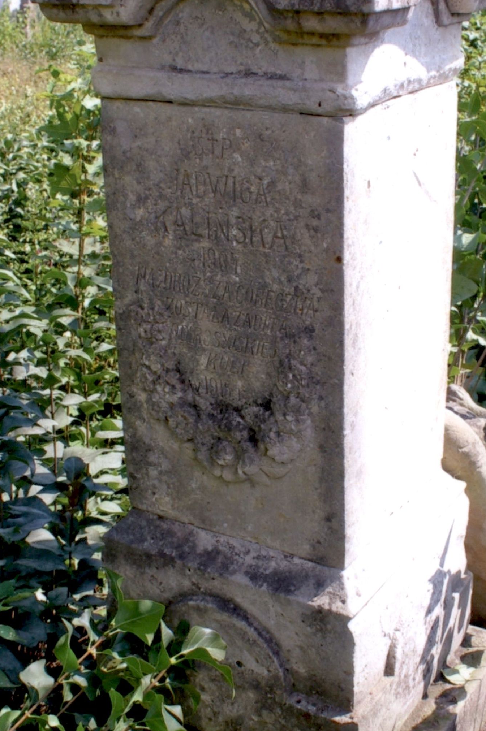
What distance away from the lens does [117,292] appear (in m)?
2.14

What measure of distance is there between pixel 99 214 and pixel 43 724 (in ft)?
6.98

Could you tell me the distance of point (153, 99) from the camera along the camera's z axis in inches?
75.7

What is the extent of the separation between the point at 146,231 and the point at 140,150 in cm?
17

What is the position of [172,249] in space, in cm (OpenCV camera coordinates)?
(-15, -25, 201)

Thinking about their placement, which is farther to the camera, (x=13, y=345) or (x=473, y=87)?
(x=473, y=87)

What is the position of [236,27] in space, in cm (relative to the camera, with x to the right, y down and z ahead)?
(-1, -63, 176)

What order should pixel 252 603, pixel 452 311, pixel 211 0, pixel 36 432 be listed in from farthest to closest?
pixel 452 311 → pixel 36 432 → pixel 252 603 → pixel 211 0

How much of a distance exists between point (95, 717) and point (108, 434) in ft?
2.39

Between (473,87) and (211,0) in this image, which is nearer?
(211,0)

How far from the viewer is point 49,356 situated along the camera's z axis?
2.74 m

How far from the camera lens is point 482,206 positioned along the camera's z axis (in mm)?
3697

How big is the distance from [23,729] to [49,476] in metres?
0.63

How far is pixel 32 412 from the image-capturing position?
2.43 metres

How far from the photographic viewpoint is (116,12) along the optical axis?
5.98ft

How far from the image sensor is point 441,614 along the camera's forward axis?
7.74ft

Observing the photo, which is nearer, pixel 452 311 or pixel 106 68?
pixel 106 68

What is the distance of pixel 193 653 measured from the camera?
1976 mm

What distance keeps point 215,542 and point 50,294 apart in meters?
2.03

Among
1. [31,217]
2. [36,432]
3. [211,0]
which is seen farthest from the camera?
[31,217]

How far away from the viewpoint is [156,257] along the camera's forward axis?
205cm

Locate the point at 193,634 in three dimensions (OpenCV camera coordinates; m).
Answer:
(-0.11, 0.58, 2.00)

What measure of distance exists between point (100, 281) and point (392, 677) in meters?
1.58
